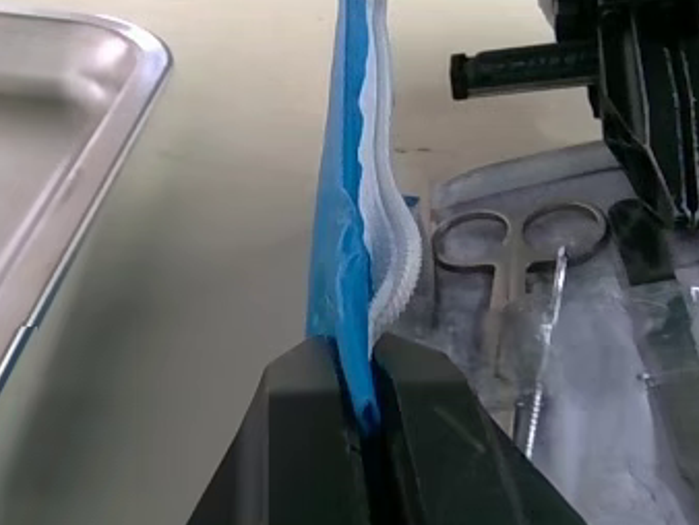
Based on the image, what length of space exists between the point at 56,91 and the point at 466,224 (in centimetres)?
16.3

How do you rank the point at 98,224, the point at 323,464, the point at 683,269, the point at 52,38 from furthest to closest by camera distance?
the point at 52,38, the point at 98,224, the point at 683,269, the point at 323,464

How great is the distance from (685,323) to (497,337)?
39 millimetres

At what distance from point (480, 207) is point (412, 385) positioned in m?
0.159

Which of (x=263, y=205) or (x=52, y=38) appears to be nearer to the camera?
(x=263, y=205)

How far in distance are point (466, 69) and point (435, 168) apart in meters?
0.033

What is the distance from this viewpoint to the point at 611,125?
22.5 cm

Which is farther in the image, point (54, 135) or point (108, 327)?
point (54, 135)

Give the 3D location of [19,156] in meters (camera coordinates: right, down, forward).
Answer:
(-0.108, -0.035, 0.257)

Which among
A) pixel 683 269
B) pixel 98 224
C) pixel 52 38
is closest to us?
pixel 683 269

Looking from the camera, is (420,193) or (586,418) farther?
(420,193)

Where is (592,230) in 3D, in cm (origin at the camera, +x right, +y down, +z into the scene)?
(6.0, -0.8, 21.0)

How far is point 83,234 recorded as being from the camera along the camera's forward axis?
7.56 inches

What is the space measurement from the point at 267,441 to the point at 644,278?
5.56 inches

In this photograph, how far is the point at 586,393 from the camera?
6.61 inches

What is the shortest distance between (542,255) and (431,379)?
0.433 feet

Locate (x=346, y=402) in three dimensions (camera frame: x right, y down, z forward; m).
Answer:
(0.000, 0.013, 0.079)

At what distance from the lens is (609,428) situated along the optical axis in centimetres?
16.0

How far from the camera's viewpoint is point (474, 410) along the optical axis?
77mm

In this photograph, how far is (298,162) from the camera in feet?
0.872

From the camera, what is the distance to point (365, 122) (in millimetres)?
122

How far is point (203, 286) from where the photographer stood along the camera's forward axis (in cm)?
21.0

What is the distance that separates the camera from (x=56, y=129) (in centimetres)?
27.3
